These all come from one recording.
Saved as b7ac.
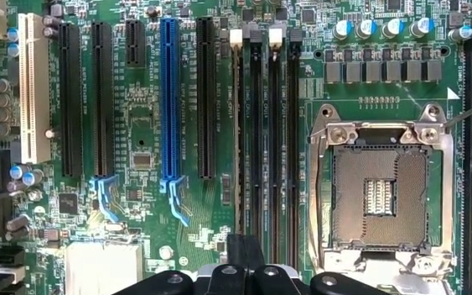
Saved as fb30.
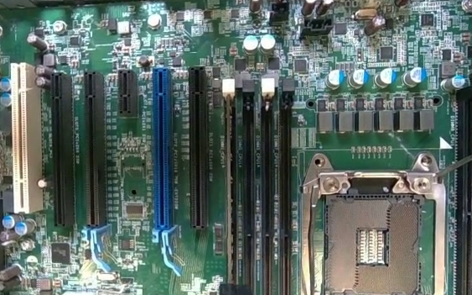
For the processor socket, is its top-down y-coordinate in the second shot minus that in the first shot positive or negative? positive
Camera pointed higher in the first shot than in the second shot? no
